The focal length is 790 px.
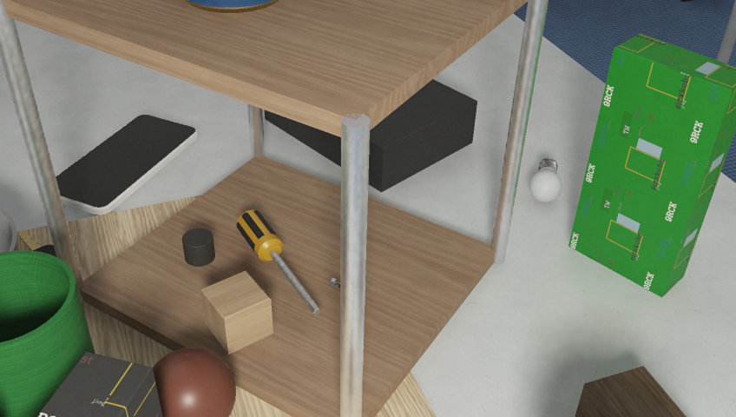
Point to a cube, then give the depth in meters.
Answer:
(237, 312), 0.524 meters

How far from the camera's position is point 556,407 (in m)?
0.529

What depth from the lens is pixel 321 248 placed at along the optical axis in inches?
24.91

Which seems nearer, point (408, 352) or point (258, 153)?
point (408, 352)

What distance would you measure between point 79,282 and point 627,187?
41.6cm

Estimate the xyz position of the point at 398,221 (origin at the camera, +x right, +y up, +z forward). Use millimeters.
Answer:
(26, -11, 663)

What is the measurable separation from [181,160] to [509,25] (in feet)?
1.598

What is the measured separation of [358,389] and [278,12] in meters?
0.220

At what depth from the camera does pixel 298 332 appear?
1.835 ft

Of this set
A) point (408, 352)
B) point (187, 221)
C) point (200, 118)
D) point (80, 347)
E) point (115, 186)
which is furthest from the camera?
point (200, 118)

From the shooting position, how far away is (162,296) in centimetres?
58.5

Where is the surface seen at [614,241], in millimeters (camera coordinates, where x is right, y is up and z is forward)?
(196, -27, 626)

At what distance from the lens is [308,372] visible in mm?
530

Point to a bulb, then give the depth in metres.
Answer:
[546, 182], 0.695 metres

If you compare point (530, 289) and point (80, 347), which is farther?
point (530, 289)

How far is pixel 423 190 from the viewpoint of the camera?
2.375 ft

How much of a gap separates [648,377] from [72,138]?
0.574 metres

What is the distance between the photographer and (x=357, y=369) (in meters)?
0.443

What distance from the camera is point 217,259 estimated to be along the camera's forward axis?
620 millimetres
